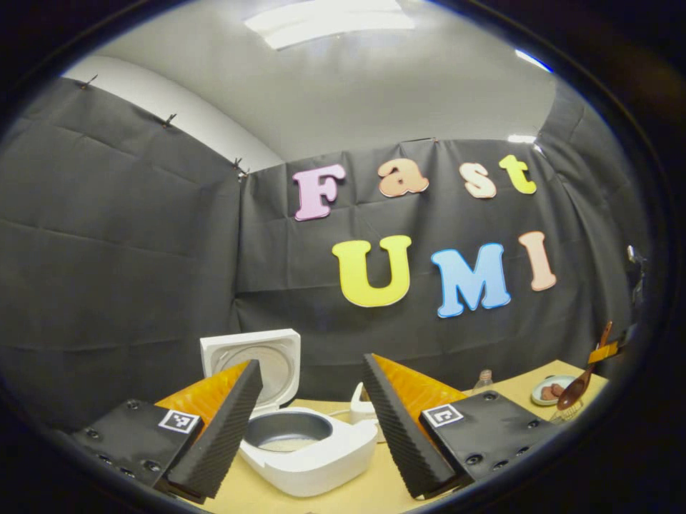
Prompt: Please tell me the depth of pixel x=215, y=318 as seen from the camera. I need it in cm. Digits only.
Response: 92.6

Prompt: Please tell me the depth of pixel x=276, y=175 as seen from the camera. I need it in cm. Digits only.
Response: 130.2

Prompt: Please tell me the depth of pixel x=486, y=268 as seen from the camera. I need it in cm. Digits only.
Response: 85.2

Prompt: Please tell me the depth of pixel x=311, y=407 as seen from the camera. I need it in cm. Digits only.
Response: 76.2

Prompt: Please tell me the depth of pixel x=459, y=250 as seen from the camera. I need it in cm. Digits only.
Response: 91.1

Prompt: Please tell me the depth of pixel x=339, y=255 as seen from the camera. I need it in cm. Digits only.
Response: 102.5

